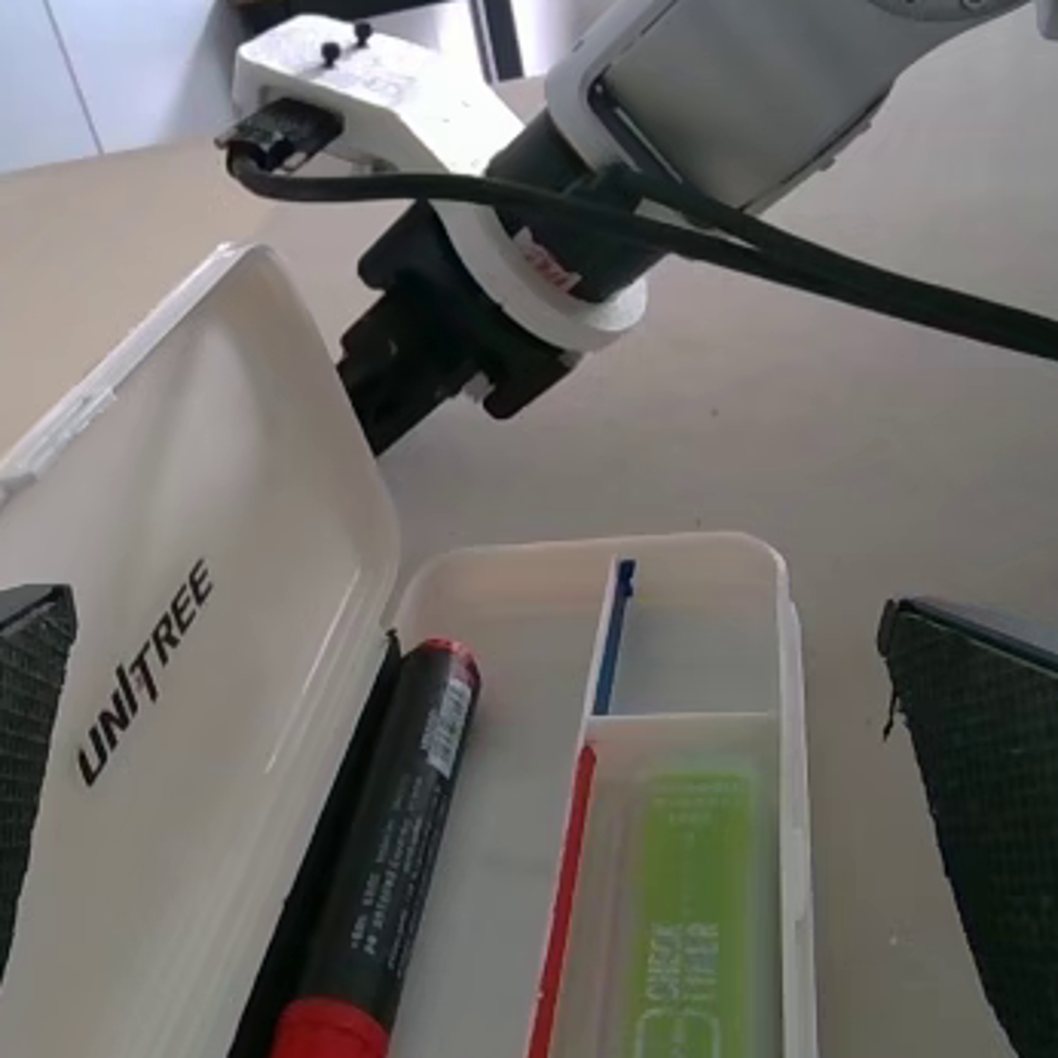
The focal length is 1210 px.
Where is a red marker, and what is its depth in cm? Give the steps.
Position in the image: (328, 1050)
Edge pixels: (319, 932), (408, 957)
Size in the image = sqrt((408 - 319)^2 + (957 - 932)^2) = 92 px
True size ≈ 1.5 cm
Distance = focal length * true size / size in the image = 1210 * 1.5 / 92 = 19.7 cm
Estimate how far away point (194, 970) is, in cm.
19.5
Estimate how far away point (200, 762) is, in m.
0.209
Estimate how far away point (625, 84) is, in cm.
26.0
